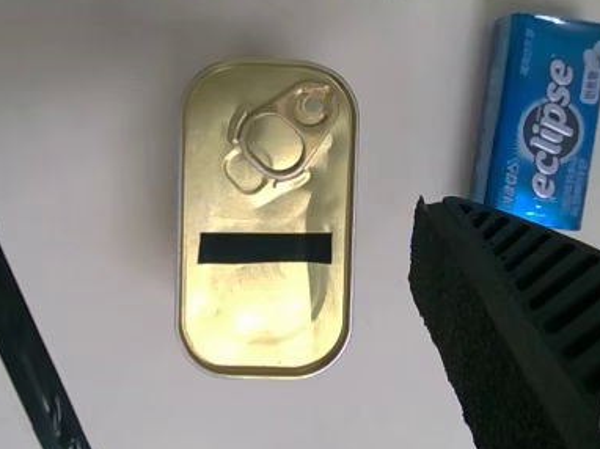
Based on the photo, the length of the gold tin is estimated at 9.5 cm.
A gripper closing on the gold tin needs an opening of about 5.2 cm.
From the gold tin seen at [266, 208] to the bench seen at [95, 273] it is 9.3 cm.
Comparing how far the gold tin and the bench are from the camera, the farther is the bench.
